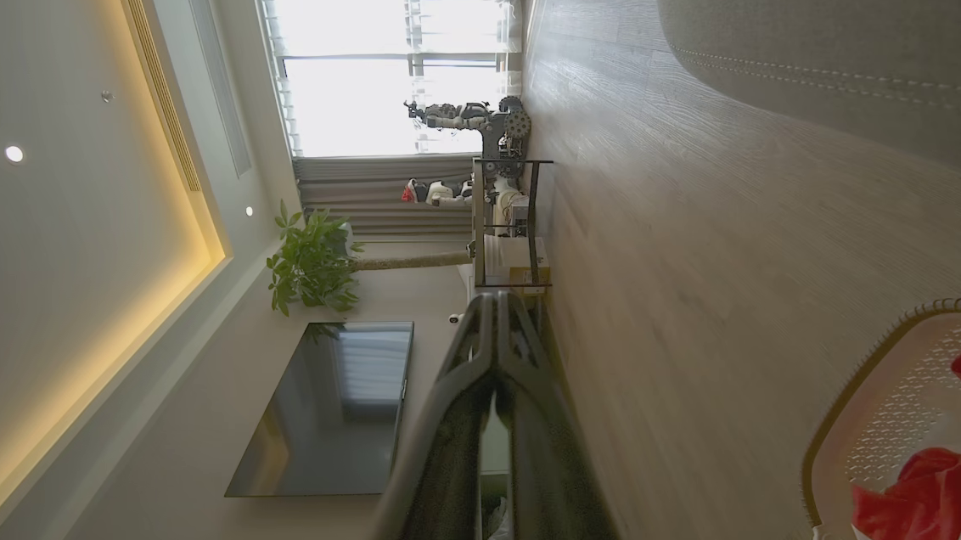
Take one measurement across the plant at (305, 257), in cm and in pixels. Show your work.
Actual span ≈ 72.3 cm
Edges: (265, 261), (347, 253)
Span in pixels = √((347 − 265)² + (261 − 253)²) = 82 px
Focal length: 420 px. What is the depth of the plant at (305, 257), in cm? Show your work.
Distance = focal length × actual span / span in pixels = 420 × 72.3 / 82 = 370.3 cm
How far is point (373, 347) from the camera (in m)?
2.907
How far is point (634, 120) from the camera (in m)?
1.294
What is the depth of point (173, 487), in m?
2.238
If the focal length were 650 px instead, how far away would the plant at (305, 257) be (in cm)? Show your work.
Distance = focal length × actual span / span in pixels = 650 × 72.3 / 82 = 573.1 cm
